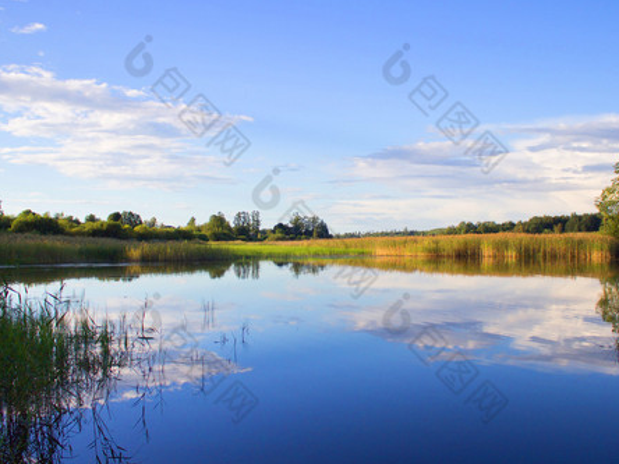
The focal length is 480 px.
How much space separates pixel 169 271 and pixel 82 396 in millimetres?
15500

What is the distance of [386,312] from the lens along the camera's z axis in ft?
30.2

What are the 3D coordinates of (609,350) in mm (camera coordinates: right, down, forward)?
(3847, 1519, 6183)

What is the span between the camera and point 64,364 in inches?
200

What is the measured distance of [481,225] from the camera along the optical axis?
5809cm

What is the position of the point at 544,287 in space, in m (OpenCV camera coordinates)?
(6.56, 1.56, 13.47)

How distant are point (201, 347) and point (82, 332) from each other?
1.47m

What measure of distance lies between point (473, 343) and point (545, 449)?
3256mm

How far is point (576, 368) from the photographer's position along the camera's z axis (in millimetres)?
5447

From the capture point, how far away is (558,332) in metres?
7.46

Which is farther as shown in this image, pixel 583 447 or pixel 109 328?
pixel 109 328

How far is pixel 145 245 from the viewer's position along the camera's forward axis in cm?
2461

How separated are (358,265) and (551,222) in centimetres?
5202

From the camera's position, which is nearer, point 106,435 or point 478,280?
point 106,435

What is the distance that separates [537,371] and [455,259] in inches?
982

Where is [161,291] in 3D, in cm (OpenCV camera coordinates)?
(-371, 150, 1207)

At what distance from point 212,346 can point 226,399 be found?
1972 millimetres

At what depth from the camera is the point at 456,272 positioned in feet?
62.9

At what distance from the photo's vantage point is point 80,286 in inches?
496

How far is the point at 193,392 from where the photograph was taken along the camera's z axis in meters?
4.67

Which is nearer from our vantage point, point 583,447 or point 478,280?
point 583,447

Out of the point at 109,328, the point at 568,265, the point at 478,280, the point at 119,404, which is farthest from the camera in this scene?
the point at 568,265

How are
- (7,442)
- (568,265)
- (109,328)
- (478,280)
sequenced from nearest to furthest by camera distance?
(7,442) → (109,328) → (478,280) → (568,265)
